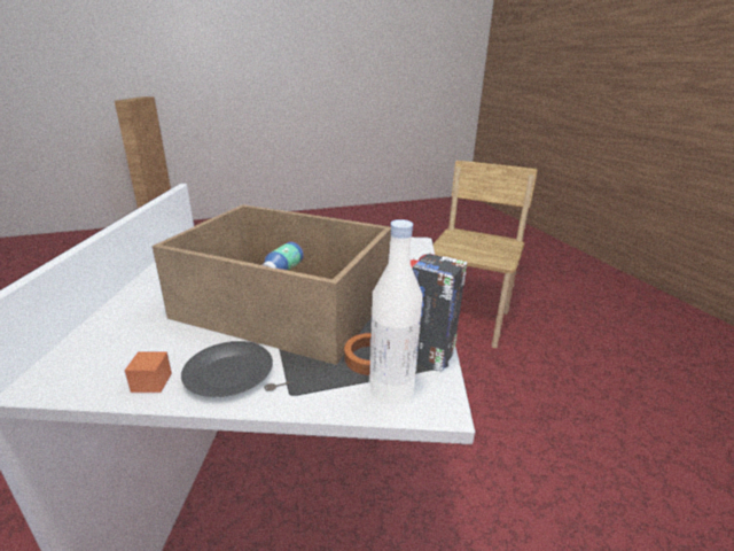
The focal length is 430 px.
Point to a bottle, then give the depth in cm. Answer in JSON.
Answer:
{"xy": [284, 257], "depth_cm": 94.2}

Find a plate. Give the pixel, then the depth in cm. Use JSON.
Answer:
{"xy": [226, 369], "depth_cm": 78.5}

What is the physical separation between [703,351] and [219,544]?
244.8cm

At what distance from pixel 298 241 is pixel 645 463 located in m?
1.549

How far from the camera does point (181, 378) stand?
2.443 ft

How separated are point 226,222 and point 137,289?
10.66 inches

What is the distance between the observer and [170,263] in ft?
2.820

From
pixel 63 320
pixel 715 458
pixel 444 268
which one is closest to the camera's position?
pixel 444 268

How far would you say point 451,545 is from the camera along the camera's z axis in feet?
4.387

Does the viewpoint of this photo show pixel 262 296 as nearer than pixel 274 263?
Yes

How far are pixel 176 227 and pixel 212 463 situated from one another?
34.39 inches

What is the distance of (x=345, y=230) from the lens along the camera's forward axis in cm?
101.8

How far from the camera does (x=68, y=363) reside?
79.5 centimetres

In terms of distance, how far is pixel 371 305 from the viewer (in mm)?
946

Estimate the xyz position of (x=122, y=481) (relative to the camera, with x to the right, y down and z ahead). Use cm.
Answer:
(-61.0, 51.3, 108.3)

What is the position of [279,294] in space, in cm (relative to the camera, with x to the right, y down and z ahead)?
(-15.9, 3.4, 78.9)

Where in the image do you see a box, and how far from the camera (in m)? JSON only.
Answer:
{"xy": [438, 308], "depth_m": 0.743}

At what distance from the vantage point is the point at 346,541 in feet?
4.404

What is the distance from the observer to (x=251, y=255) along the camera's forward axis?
115.4 cm

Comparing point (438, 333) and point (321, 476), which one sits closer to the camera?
point (438, 333)
